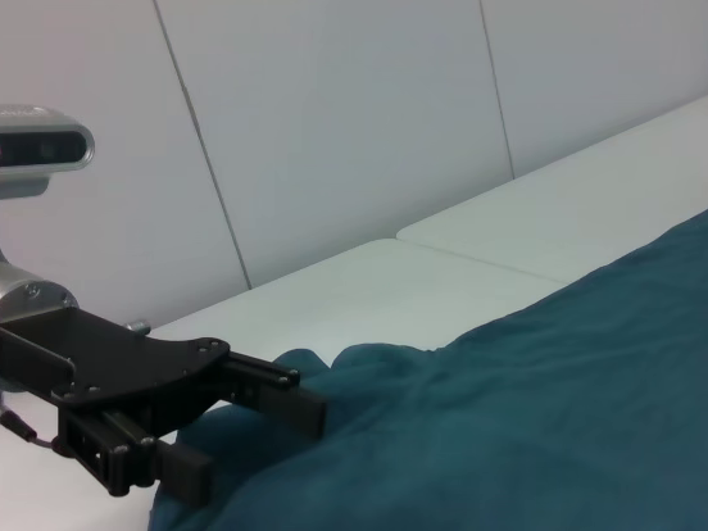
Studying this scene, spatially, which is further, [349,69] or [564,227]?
[349,69]

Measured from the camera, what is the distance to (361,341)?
66.1 cm

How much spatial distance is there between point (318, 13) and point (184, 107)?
7.48 inches

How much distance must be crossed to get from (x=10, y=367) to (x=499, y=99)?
776 mm

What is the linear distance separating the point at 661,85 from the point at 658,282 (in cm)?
63.5

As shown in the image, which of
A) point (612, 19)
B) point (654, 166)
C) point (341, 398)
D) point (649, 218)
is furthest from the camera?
point (612, 19)

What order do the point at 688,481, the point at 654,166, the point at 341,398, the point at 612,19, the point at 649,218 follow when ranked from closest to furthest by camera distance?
1. the point at 688,481
2. the point at 341,398
3. the point at 649,218
4. the point at 654,166
5. the point at 612,19

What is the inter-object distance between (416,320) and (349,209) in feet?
1.038

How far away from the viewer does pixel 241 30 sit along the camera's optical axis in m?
0.862

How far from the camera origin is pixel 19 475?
0.595 meters

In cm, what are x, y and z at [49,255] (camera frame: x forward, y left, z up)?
(82.8, 31.7, 1.0)

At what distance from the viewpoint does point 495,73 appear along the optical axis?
101.1 centimetres

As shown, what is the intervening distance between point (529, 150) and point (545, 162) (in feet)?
0.113

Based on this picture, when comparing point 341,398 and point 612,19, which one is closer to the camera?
point 341,398

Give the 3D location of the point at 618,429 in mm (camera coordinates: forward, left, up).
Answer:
(432, -148, -91)

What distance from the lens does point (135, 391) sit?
14.05 inches

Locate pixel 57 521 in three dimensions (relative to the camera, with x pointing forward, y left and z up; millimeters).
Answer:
(518, 193, -167)

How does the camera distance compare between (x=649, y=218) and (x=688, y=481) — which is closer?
(x=688, y=481)

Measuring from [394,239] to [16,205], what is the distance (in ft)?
1.339

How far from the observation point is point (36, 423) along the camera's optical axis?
2.238ft

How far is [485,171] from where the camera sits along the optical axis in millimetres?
1038

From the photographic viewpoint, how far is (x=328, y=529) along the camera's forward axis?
1.356 feet

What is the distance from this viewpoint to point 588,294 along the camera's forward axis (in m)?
0.606
